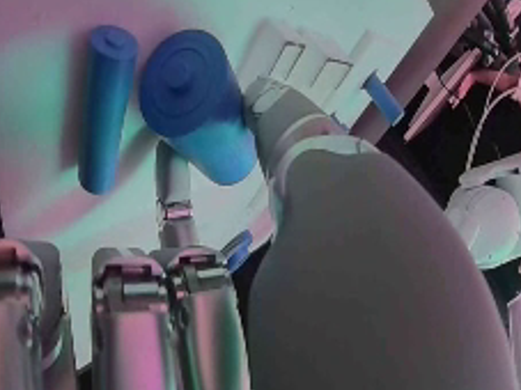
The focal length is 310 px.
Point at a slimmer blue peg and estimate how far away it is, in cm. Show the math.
Pixel: (106, 106)
Opposite edges: (100, 194), (114, 25)
Apparent size = √((114 - 100)² + (194 - 25)²) = 170 px
Real size ≈ 5.0 cm
Distance from the camera = focal length × real size / apparent size = 310 × 5.0 / 170 = 9.1 cm
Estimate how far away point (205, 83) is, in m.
0.105
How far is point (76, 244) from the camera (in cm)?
14.4
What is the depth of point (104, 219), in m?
0.148
